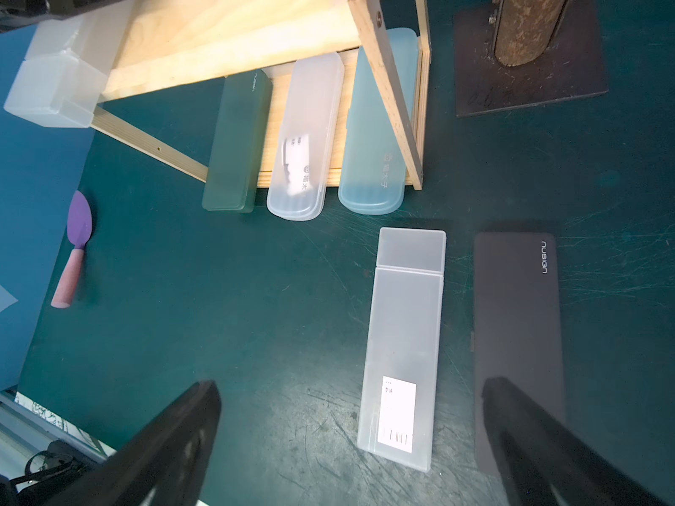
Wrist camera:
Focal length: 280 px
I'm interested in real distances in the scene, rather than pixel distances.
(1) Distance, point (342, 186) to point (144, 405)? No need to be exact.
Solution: Close to 419 mm.
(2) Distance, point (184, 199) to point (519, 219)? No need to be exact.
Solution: Close to 489 mm.
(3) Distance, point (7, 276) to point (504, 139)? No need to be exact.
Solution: Close to 862 mm.
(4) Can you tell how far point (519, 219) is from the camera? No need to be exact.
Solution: About 290 mm from the camera.
